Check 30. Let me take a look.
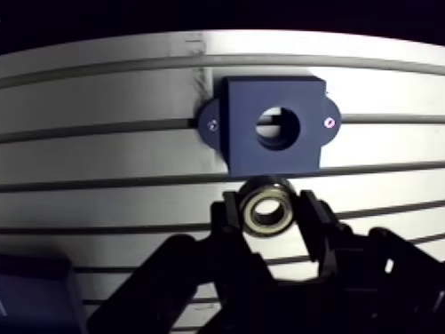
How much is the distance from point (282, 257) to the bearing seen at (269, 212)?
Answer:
7.0 inches.
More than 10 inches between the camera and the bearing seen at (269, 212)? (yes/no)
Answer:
No.
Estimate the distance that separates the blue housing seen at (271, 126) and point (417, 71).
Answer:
6.0 inches.
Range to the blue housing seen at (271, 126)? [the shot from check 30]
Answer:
11.0 inches.
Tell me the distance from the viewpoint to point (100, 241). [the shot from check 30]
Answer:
12.3 inches.
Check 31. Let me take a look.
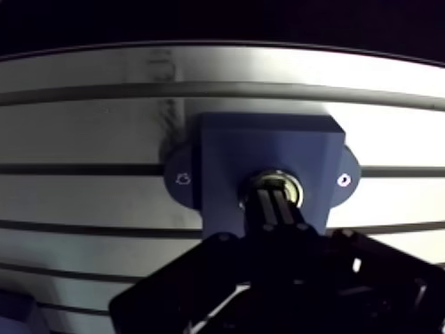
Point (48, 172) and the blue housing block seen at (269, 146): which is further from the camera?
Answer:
Point (48, 172).
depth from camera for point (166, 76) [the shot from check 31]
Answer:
6.9 inches.
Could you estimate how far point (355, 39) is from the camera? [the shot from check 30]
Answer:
10.0 inches.
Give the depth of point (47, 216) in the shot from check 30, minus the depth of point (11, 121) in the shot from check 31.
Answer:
4.4 inches.
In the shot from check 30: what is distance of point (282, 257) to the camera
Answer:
13.6 inches.
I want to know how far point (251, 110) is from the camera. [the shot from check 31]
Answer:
7.3 inches.
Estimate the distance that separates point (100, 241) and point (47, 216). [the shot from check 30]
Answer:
2.3 inches.
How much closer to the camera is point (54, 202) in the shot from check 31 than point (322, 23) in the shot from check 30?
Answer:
1.5 inches.
